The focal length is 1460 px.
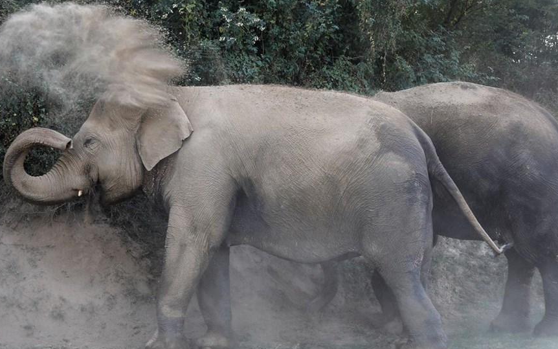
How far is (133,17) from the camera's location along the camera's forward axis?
20.1 m

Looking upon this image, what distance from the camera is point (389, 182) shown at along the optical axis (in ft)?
45.0

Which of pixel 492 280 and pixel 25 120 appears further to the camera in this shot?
pixel 492 280

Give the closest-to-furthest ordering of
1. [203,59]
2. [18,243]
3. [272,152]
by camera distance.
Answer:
[272,152] → [18,243] → [203,59]

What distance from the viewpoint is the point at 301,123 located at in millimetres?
14173

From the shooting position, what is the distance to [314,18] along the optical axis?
22.8 meters

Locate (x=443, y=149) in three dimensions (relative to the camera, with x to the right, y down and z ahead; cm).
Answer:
(185, -28, 1652)

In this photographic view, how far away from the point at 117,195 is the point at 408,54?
508 inches

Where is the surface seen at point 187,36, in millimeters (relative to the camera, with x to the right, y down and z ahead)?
(-1284, -1932, 20512)

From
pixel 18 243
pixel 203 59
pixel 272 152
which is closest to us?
pixel 272 152

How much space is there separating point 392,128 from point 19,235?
16.5ft

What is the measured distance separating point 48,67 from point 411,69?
9.04m

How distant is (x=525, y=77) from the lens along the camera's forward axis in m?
31.1

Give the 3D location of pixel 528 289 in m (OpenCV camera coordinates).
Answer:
(3.00, 1.38, 17.55)

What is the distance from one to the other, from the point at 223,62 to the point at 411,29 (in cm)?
705

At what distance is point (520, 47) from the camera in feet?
107

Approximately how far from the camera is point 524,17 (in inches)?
1254

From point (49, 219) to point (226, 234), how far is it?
3.67 m

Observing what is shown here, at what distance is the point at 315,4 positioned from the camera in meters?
22.9

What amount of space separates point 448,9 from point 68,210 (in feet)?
50.7

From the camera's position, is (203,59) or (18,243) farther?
(203,59)

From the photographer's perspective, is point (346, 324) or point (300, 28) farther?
point (300, 28)

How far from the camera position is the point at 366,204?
13.8 metres
